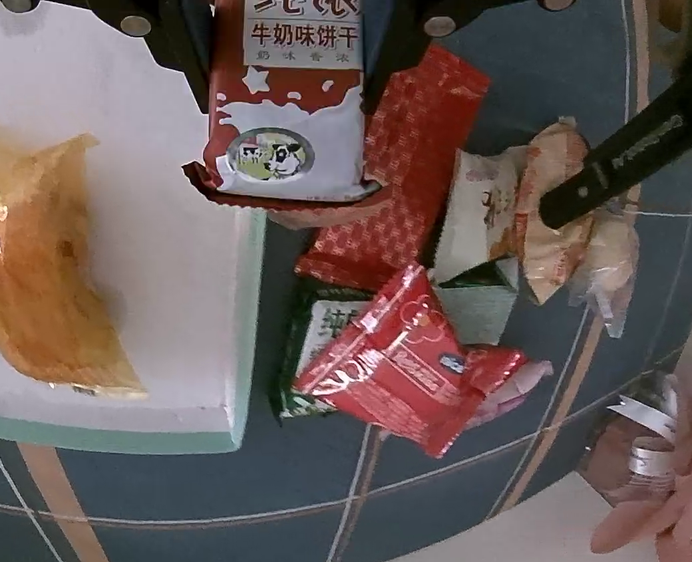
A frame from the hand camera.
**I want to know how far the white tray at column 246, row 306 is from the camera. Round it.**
Roughly 0.18 metres

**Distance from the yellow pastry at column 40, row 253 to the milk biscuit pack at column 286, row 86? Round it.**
Roughly 0.10 metres

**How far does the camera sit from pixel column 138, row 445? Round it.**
Roughly 0.17 metres

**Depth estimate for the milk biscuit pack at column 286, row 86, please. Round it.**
Roughly 0.09 metres

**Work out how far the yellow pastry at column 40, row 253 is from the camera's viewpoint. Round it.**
Roughly 0.11 metres

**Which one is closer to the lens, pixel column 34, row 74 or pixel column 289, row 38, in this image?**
Pixel column 289, row 38

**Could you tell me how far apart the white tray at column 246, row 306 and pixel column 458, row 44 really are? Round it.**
Roughly 0.17 metres

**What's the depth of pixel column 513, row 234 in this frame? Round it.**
Roughly 0.20 metres

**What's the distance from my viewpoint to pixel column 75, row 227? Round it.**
Roughly 0.13 metres

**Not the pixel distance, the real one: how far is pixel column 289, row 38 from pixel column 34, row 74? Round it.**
Roughly 0.11 metres

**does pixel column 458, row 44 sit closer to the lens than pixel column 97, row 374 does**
Nope

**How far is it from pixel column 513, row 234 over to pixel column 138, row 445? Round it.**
Roughly 0.21 metres

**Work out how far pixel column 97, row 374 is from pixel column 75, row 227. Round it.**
Roughly 0.06 metres

